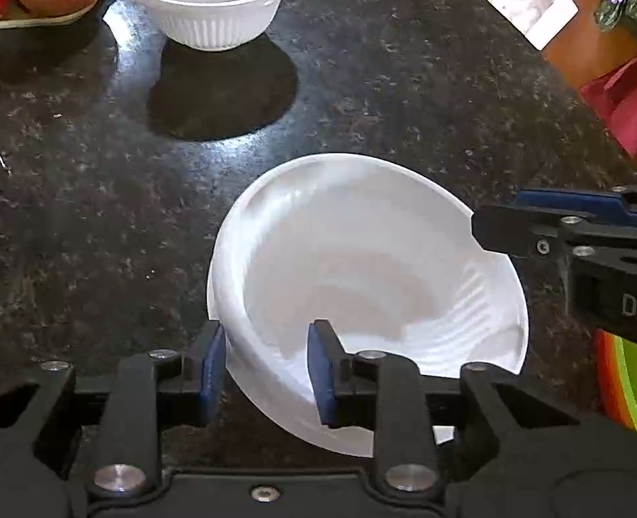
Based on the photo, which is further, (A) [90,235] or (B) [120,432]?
(A) [90,235]

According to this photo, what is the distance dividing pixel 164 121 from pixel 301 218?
0.535ft

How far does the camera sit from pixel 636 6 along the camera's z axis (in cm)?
111.4

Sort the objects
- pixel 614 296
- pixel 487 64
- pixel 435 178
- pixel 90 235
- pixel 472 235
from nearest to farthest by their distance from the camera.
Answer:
pixel 614 296 → pixel 472 235 → pixel 90 235 → pixel 435 178 → pixel 487 64

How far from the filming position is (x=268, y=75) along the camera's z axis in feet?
1.134

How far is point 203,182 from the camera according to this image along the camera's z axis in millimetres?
286

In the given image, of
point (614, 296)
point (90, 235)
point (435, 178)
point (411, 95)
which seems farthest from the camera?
point (411, 95)

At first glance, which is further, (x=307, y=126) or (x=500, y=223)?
(x=307, y=126)

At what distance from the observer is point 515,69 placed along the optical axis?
0.413 m

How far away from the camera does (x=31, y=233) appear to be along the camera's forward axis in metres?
0.247

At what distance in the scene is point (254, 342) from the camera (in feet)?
0.491

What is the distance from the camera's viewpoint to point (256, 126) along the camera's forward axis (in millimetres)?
317

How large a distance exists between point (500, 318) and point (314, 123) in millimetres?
195

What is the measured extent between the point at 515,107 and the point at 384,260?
25.2 cm

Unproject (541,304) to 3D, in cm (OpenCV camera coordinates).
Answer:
(13.7, 3.0, 28.1)

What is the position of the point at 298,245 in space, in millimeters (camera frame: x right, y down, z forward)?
(-8, -6, 196)

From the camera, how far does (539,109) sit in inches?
15.17

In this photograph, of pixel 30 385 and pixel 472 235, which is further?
pixel 472 235

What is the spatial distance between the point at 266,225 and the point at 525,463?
5.42 inches

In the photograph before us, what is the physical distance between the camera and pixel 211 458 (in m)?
0.208

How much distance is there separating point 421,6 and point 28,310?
437mm

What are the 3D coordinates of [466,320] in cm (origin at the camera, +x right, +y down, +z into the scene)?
(6.2, 2.6, 19.9)

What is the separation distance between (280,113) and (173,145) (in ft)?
0.255
